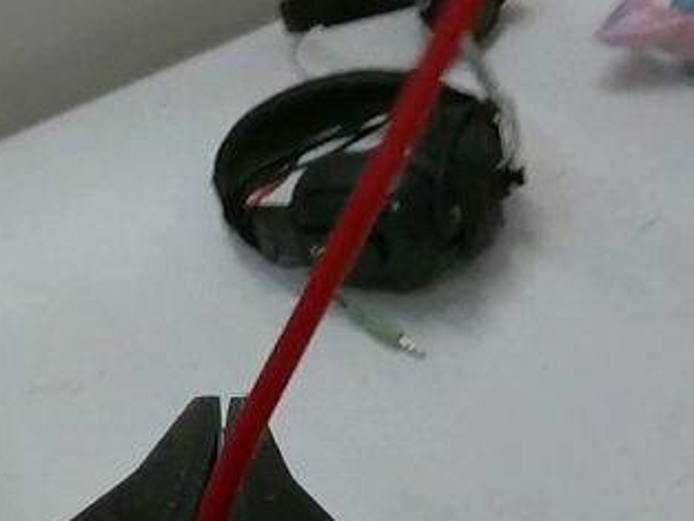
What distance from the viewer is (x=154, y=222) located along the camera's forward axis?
535 mm

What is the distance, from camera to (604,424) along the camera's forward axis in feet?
1.282

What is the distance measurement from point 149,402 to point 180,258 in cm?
10.9

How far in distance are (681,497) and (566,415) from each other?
0.191 ft

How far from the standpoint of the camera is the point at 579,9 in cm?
68.3

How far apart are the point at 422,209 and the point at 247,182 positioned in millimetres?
109

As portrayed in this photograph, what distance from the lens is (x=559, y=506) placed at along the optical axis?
36.1 cm

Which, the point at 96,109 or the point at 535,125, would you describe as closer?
the point at 535,125

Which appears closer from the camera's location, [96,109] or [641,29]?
[641,29]

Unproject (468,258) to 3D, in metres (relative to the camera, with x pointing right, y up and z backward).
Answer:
(0.065, 0.001, -0.481)

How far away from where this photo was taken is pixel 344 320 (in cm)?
45.4

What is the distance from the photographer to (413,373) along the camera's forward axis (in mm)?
423

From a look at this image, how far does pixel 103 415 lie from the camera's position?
41.9 centimetres

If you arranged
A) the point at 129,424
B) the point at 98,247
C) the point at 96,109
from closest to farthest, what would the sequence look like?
the point at 129,424 < the point at 98,247 < the point at 96,109

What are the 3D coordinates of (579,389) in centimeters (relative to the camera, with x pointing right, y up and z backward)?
(10.5, -5.9, -40.8)

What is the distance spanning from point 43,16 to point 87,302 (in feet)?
0.957

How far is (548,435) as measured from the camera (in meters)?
0.389
